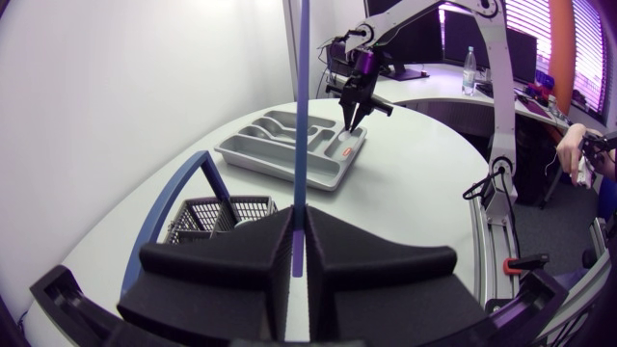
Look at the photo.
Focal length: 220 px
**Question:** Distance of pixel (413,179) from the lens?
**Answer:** Maybe 0.466 metres.

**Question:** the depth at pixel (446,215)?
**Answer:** Around 0.360 metres.

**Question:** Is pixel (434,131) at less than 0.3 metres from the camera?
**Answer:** No.

